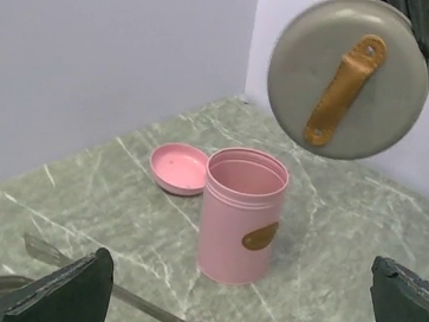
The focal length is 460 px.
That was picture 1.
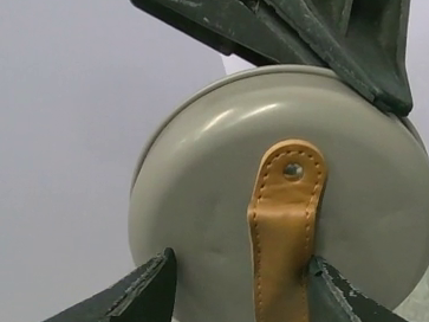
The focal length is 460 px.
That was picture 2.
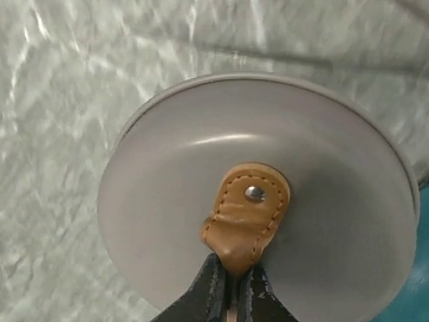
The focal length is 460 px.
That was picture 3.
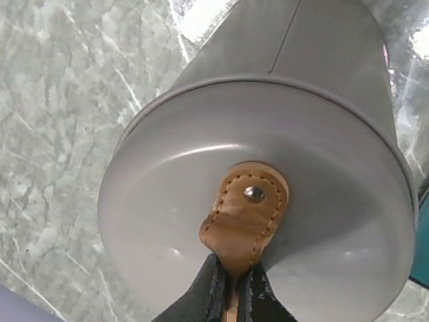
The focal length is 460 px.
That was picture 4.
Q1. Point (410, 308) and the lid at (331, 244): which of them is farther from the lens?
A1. point (410, 308)

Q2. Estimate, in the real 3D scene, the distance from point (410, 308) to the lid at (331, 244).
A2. 28.0cm

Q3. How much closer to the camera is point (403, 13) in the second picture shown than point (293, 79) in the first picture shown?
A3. 13.8cm

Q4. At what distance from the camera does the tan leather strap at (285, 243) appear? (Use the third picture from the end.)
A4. 13.3cm

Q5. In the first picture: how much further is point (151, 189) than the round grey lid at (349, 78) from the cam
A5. 49.7cm

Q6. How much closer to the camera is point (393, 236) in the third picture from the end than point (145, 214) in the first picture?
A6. 59.0cm

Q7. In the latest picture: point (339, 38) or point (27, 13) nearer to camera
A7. point (339, 38)

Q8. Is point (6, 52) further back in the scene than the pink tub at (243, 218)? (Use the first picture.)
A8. yes

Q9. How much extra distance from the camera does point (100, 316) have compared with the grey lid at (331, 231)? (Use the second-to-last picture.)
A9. 31.2cm

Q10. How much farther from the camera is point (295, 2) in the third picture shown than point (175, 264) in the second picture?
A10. 22.0cm

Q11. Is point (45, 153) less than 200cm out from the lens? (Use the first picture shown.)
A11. yes

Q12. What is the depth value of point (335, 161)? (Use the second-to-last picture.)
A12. 11.9cm

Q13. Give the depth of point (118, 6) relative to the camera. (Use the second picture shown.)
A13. 78.5cm

